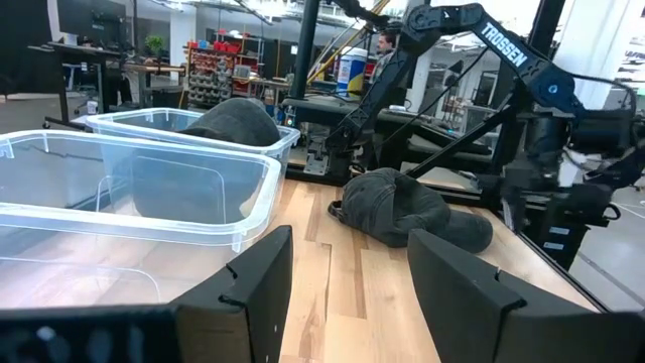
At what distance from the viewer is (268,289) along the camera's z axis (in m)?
0.070

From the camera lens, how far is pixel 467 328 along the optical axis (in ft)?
0.241

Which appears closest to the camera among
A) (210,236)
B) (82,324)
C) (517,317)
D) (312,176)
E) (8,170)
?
(82,324)

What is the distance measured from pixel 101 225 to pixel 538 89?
1.966ft

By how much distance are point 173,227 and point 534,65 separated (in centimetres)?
57.8

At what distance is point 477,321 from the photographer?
70 millimetres

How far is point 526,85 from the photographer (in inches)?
20.51

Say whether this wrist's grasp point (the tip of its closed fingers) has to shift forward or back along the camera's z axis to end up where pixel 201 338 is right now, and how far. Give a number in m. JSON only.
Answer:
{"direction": "back", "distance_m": 0.071}

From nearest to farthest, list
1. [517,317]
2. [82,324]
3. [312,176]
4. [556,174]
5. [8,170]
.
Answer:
[82,324] < [517,317] < [8,170] < [556,174] < [312,176]

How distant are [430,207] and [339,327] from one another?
0.264 m

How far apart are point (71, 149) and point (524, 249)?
2.308 ft

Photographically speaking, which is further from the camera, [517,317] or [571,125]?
[571,125]

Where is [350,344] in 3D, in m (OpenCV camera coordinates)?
(0.026, 0.165, 0.336)

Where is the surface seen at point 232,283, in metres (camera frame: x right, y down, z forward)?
(-0.019, 0.020, 0.066)

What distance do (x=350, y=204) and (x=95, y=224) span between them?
40.5 centimetres

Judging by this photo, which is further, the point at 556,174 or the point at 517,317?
the point at 556,174

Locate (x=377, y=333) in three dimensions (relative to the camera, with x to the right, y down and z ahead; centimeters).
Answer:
(5.7, 16.2, 35.4)

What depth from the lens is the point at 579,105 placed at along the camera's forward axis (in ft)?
1.678

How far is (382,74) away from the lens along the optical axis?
0.643 meters

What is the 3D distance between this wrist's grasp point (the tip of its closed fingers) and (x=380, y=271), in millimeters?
378

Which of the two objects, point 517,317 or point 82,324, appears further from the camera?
point 517,317

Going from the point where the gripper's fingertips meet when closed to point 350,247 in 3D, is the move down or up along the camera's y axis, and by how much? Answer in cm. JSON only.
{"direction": "down", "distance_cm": 8.0}

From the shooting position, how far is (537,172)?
1.700 feet

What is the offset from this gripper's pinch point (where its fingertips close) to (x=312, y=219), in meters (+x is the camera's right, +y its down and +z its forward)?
(-0.033, 0.043, 0.482)

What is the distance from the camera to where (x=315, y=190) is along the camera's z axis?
0.734 meters

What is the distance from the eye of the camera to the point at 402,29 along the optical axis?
58.4cm
